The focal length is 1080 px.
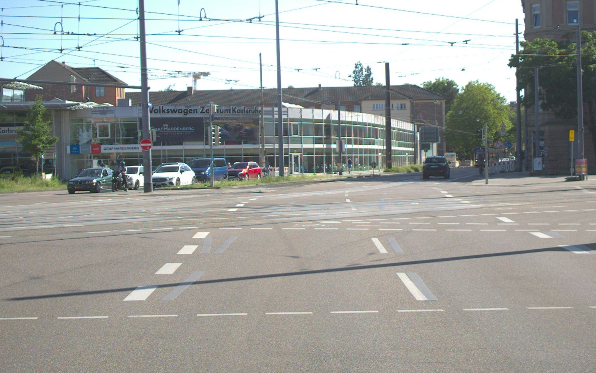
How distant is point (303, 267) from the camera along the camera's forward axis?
1612cm

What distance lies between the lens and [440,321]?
10.7 metres

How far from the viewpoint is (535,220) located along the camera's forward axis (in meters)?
26.0

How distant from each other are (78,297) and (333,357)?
197 inches

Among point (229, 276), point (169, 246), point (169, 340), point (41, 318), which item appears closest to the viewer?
point (169, 340)

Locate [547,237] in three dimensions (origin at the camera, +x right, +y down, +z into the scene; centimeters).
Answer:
(494, 100, 2141)

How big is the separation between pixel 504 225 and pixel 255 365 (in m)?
16.5

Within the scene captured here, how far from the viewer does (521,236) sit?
2155 centimetres

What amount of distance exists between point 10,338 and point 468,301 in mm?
5240

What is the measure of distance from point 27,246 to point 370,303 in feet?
30.6

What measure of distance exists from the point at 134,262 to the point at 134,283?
2684 mm

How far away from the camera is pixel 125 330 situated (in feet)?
33.4

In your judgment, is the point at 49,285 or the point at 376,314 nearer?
the point at 376,314

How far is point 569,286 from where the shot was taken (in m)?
13.7

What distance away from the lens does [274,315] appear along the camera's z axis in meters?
11.2

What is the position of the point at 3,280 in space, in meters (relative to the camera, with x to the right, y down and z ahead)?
(-3.94, 1.25, 14.43)

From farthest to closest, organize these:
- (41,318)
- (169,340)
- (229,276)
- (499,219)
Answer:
(499,219), (229,276), (41,318), (169,340)

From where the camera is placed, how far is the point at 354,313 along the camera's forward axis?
1131cm

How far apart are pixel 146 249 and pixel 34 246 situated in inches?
83.2

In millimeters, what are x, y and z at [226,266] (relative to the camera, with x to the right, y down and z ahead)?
(-1087, 1200, 16337)

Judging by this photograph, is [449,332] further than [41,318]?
No

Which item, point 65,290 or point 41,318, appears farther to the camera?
point 65,290

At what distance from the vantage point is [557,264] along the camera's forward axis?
16492 mm
